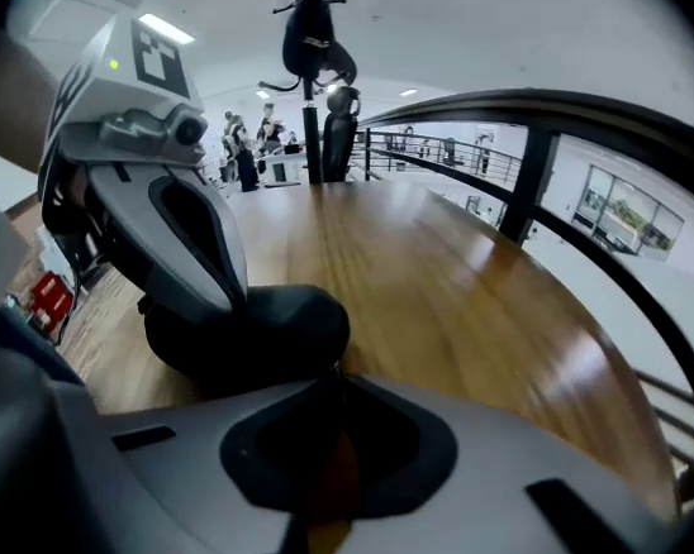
How much distance lies between point <366, 256> and point <400, 208>, point to point? Use cm. Return JSON.
Answer:
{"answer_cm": 20.0}
How much distance lies between point <291, 304> and point <219, 277>, point to point? Use cm. Return JSON.
Answer:
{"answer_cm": 4.1}
How much distance lies between point <495, 328> and point <170, 219>, point to point? Use cm. Return JSON.
Answer:
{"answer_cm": 24.7}
the depth at point <310, 190>? Use cm. Return JSON.
Answer:
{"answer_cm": 51.3}
Looking at this photo, is point <366, 256> farther from the camera than point <400, 208>? Return JSON.
Answer:
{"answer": false}
i need the depth for point <170, 219>
Use cm. Return JSON.
Answer:
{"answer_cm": 7.2}
farther from camera: point <495, 328> or point <219, 277>? Return JSON.
Answer:
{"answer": "point <495, 328>"}
Guess how far point <291, 304> is from the lens. Use cm. Return JSON.
Answer:
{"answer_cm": 10.1}
